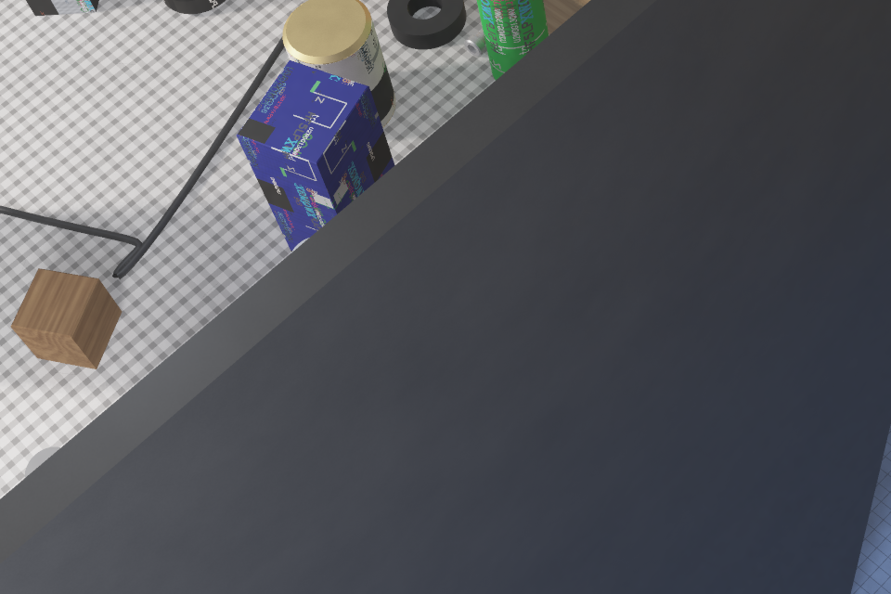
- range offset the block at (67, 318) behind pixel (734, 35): 49 cm
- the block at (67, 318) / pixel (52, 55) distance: 34 cm
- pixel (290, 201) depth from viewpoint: 103 cm
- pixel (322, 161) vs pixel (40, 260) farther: Pixel (40, 260)
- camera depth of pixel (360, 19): 114 cm
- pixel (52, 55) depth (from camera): 133 cm
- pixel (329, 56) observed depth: 113 cm
